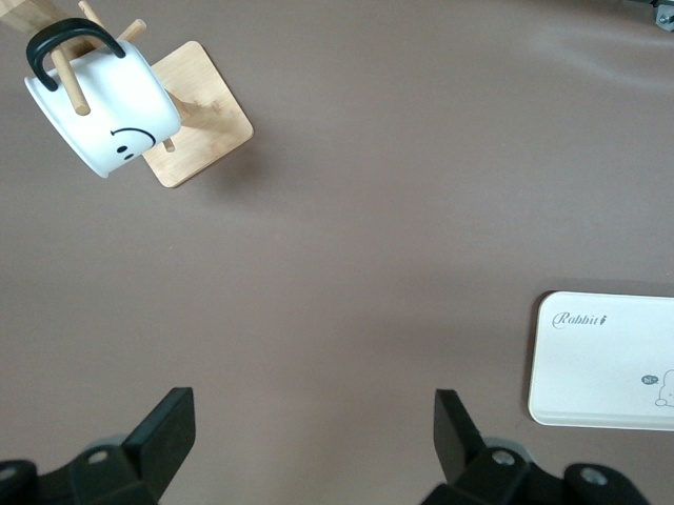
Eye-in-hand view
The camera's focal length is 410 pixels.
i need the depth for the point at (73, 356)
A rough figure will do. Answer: About 25 inches
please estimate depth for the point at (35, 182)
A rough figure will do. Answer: About 24 inches
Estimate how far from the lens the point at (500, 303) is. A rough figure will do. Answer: About 25 inches
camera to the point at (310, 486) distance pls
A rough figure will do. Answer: About 26 inches
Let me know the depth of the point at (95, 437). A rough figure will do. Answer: About 26 inches
